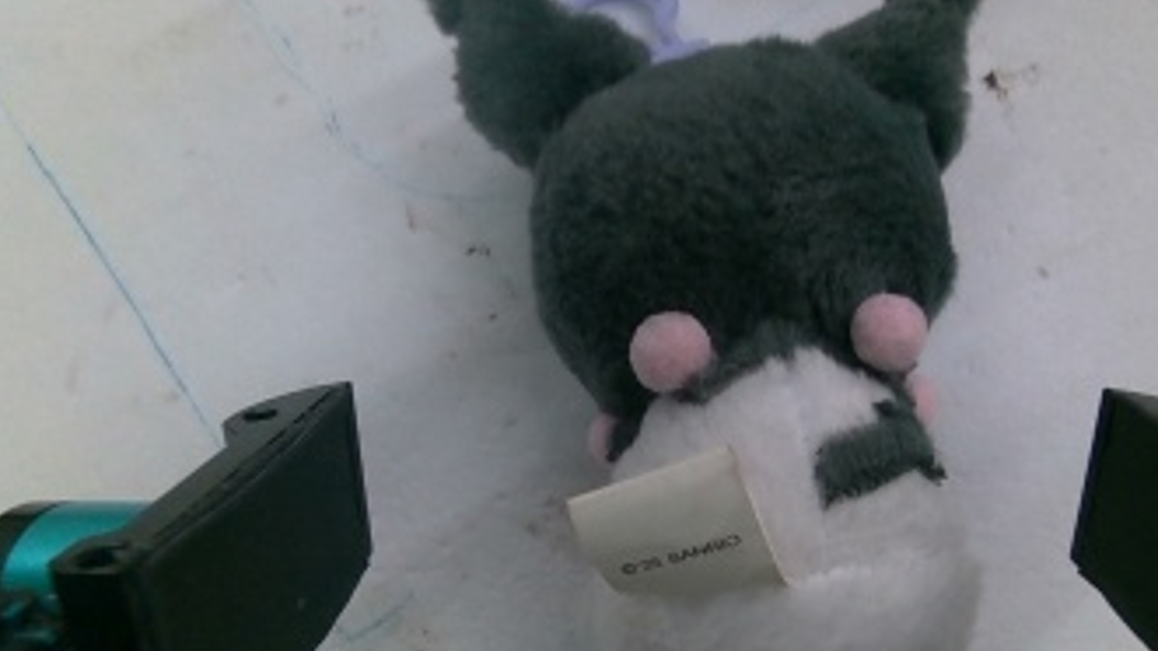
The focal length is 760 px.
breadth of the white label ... 1.7 centimetres.
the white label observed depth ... 7.7 centimetres.
